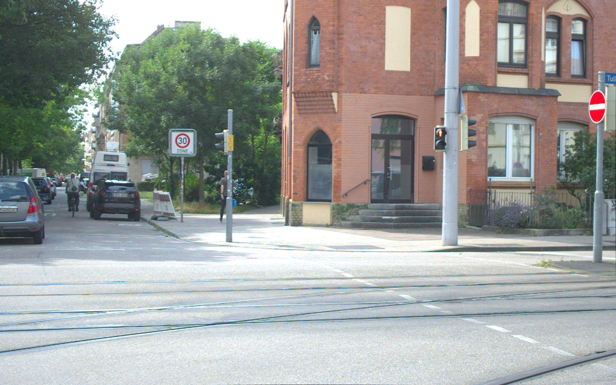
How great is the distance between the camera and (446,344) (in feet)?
33.3

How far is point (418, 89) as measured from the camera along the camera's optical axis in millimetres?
35347

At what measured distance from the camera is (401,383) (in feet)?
26.5

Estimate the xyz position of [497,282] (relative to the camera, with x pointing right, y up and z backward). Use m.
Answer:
(2.93, -1.43, -16.80)

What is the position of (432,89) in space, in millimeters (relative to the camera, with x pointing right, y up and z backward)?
(4073, 3185, -35512)

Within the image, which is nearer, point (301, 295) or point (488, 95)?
point (301, 295)

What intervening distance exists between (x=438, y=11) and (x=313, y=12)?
4126mm

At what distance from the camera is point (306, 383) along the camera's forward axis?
26.6 feet

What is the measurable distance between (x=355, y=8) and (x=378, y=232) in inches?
287

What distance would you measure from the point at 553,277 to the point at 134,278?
677cm

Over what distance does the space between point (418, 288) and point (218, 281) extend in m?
2.97

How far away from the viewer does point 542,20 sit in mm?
34726

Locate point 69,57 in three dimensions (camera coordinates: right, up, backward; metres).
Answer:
(-9.05, 4.99, -41.98)

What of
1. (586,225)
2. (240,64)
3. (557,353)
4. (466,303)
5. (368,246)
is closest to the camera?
(557,353)

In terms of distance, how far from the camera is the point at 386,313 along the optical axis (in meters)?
12.6

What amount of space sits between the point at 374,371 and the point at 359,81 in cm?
2648

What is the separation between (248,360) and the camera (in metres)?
9.02

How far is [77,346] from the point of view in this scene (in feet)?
32.1

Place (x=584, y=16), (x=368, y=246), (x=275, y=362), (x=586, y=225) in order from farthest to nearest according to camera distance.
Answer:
1. (x=584, y=16)
2. (x=586, y=225)
3. (x=368, y=246)
4. (x=275, y=362)

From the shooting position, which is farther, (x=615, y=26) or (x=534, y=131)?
(x=615, y=26)

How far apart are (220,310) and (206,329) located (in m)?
1.61

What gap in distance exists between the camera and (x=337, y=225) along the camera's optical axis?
34.7 meters

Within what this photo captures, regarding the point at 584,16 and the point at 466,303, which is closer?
the point at 466,303
